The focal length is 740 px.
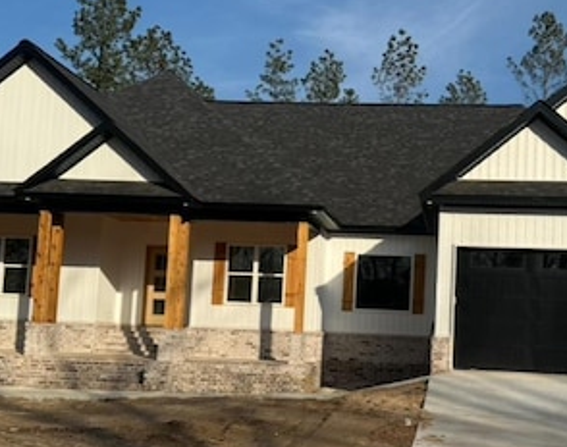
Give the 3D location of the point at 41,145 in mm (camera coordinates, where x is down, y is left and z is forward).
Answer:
(-1815, 5691, 18481)

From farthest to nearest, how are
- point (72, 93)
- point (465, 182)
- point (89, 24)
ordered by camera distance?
point (89, 24) > point (72, 93) > point (465, 182)

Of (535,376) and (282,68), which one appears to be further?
(282,68)

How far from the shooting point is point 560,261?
1493 centimetres

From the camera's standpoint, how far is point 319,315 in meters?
18.6

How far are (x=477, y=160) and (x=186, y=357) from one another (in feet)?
24.7

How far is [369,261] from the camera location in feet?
61.4

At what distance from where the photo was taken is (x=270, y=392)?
14.7m

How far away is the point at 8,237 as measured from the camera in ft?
64.1

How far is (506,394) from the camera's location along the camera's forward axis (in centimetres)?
1251

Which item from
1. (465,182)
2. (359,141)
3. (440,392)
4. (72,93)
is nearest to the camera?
(440,392)

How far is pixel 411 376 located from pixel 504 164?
18.8ft

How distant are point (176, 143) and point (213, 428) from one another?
1119 cm

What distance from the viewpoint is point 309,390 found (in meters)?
15.9

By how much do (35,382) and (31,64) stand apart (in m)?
7.78

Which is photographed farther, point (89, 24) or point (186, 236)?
point (89, 24)

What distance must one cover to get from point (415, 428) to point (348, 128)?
14.1 m

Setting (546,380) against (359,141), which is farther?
(359,141)

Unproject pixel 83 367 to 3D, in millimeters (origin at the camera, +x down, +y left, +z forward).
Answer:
(3009, 4107, 15696)

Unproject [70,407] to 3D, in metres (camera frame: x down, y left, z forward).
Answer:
(3.19, 3.64, 13.00)

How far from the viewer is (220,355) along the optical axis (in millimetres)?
18113

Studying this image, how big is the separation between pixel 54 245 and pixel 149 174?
2.62m

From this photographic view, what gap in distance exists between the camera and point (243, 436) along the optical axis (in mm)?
10041
